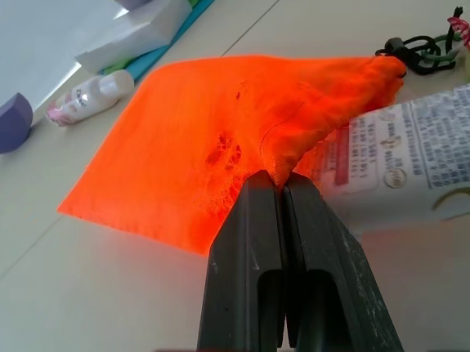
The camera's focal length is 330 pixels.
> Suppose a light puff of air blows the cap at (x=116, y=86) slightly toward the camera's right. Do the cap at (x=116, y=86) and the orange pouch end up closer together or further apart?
Closer together
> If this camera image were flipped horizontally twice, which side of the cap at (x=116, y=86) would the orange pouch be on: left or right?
Right
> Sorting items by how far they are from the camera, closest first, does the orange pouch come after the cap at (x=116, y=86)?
No
